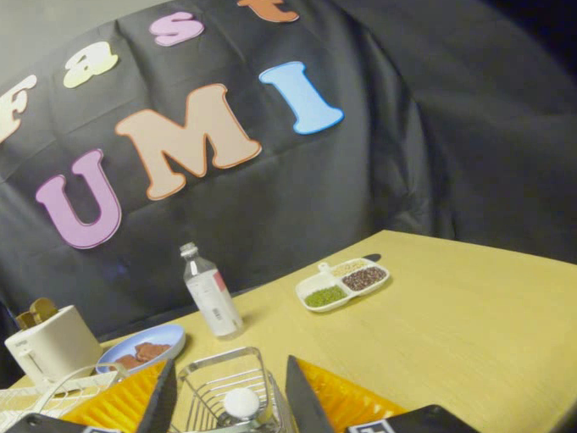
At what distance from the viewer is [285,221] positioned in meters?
0.80

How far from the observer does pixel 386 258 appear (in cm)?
53.7

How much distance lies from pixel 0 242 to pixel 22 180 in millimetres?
282

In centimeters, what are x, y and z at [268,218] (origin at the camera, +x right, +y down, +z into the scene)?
(-5.8, 0.5, 80.0)

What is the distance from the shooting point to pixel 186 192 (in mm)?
771

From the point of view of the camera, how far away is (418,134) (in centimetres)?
79.9

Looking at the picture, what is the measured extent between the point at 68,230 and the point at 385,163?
1.03 meters

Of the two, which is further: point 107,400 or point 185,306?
point 185,306

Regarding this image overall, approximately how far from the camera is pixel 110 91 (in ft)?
2.39

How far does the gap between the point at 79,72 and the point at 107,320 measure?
1.10m

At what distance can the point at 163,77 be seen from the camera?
762 millimetres

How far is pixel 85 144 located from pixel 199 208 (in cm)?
47.4

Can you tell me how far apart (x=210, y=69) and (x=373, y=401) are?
100.8cm

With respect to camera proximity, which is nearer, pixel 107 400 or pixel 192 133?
pixel 107 400

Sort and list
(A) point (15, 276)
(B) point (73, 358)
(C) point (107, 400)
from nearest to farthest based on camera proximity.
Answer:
(C) point (107, 400) < (B) point (73, 358) < (A) point (15, 276)

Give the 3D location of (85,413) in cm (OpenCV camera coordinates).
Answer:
(-7.3, 8.4, 5.6)

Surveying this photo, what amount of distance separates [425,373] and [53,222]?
1.04m

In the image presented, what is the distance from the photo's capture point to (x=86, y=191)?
0.71 meters

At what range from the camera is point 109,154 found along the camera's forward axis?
72.5 cm

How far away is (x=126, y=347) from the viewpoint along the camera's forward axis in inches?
17.93

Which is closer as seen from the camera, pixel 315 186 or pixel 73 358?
pixel 73 358

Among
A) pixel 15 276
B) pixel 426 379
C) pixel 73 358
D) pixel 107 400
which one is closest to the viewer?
pixel 107 400

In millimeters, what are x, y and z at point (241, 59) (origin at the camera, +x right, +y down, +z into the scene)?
(-124, -632, 810)
